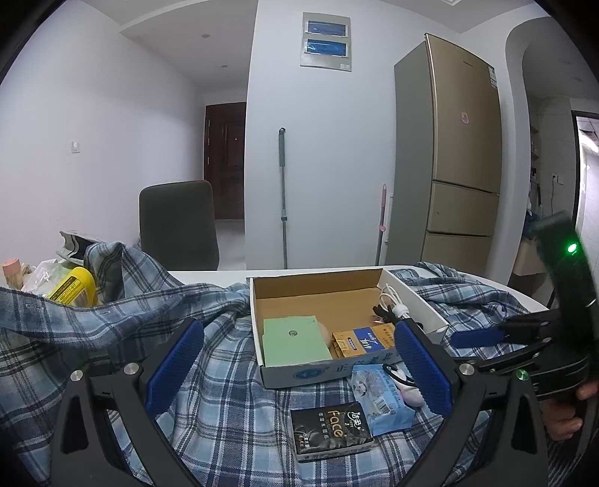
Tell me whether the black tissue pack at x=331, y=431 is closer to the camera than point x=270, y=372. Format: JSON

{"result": true}

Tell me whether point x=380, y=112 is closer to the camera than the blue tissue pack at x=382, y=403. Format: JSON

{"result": false}

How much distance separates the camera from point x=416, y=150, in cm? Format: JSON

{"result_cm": 103.1}

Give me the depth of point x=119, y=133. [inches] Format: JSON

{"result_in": 54.2}

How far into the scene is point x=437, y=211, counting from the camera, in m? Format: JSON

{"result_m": 0.948}

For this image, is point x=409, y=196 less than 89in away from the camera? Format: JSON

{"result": true}

